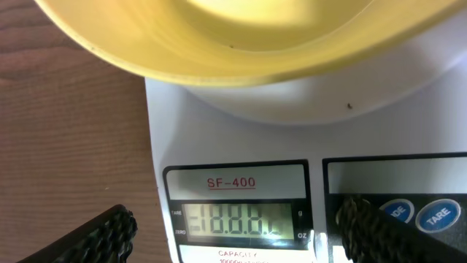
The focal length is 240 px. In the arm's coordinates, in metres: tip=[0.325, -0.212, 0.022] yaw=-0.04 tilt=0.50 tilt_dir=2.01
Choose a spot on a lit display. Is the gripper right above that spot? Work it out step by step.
Lit display: at (241, 218)
Where the gripper would land: (240, 205)
Gap right in the image ≈ 0.000 m
Gap up in the image ≈ -0.006 m
Image right, in the arm's axes = (cos(yaw), sin(yaw)) = (cos(-0.04), sin(-0.04)) = (0.999, -0.040)
Image up, in the arm's axes = (-sin(yaw), cos(yaw)) = (0.040, 0.999)
Move = gap right × image right + gap up × image up = 0.000 × (0.999, -0.040) + (-0.006) × (0.040, 0.999) = (0.000, -0.006) m
New position = tip + move = (0.325, -0.212) + (0.000, -0.006) = (0.325, -0.218) m
Distance to move = √(0.000² + (-0.006)²) = 0.006 m
Lined up (within 0.02 m)? 0.006 < 0.02, so yes
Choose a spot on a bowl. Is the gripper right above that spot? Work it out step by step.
Bowl: at (241, 36)
Where the gripper would land: (240, 205)
Gap right in the image ≈ 0.004 m
Gap up in the image ≈ 0.068 m
Image right, in the arm's axes = (cos(yaw), sin(yaw)) = (cos(-0.04), sin(-0.04)) = (0.999, -0.040)
Image up, in the arm's axes = (-sin(yaw), cos(yaw)) = (0.040, 0.999)
Move = gap right × image right + gap up × image up = 0.004 × (0.999, -0.040) + 0.068 × (0.040, 0.999) = (0.007, 0.068) m
New position = tip + move = (0.325, -0.212) + (0.007, 0.068) = (0.332, -0.144) m
Distance to move = √(0.007² + 0.068²) = 0.068 m
Lined up (within 0.02 m)? 0.068 ≥ 0.02, so no
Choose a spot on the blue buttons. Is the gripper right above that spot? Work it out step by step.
Blue buttons: at (438, 215)
Where the gripper would land: (240, 205)
Gap right in the image ≈ 0.077 m
Gap up in the image ≈ 0.003 m
Image right, in the arm's axes = (cos(yaw), sin(yaw)) = (cos(-0.04), sin(-0.04)) = (0.999, -0.040)
Image up, in the arm's axes = (-sin(yaw), cos(yaw)) = (0.040, 0.999)
Move = gap right × image right + gap up × image up = 0.077 × (0.999, -0.040) + 0.003 × (0.040, 0.999) = (0.077, 0.000) m
New position = tip + move = (0.325, -0.212) + (0.077, 0.000) = (0.402, -0.212) m
Distance to move = √(0.077² + 0.000²) = 0.077 m
Lined up (within 0.02 m)? 0.077 ≥ 0.02, so no
